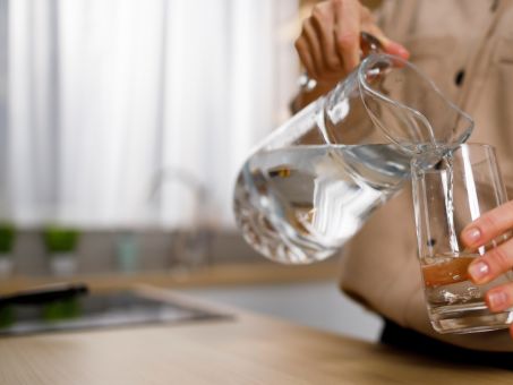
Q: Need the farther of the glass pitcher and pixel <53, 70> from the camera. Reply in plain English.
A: Of the pair the glass pitcher and pixel <53, 70>, the one farther out is pixel <53, 70>.
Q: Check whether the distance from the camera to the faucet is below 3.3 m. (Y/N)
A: Y
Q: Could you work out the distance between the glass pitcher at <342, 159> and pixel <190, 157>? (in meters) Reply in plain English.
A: The vector from the glass pitcher at <342, 159> to pixel <190, 157> has a length of 1.66 m.
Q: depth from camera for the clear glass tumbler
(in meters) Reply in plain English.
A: The distance from the camera to the clear glass tumbler is 0.75 m.
